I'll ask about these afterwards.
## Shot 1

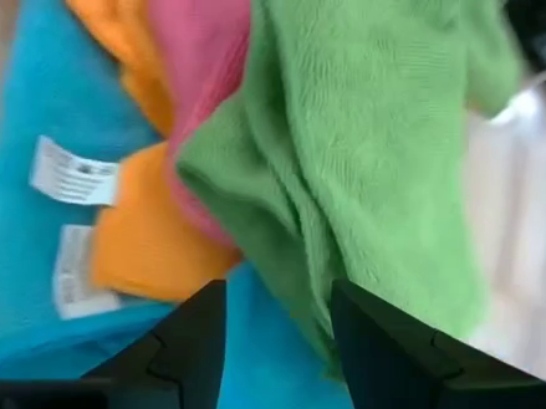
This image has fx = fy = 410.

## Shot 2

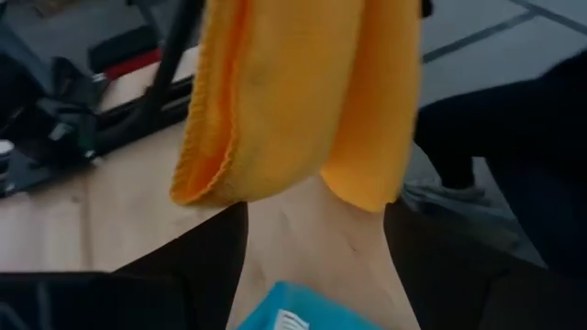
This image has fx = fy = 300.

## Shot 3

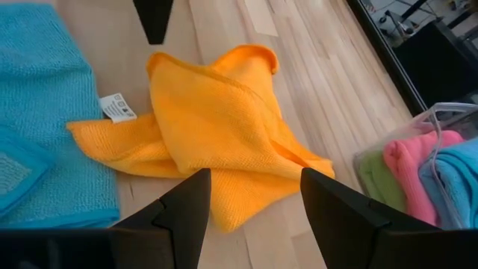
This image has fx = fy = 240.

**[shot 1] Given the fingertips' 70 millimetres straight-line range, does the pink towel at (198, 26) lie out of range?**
Yes

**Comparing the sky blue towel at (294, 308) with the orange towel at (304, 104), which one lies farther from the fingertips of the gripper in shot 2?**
The sky blue towel

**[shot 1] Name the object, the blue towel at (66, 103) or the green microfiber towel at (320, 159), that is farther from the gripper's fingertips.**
The blue towel

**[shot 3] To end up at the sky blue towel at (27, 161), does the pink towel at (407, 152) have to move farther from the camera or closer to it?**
Closer

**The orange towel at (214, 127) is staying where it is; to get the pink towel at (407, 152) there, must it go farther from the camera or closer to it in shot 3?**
Closer

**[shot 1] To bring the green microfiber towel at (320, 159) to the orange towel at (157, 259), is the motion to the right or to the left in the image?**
Left

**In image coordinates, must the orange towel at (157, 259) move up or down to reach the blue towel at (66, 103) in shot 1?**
Up

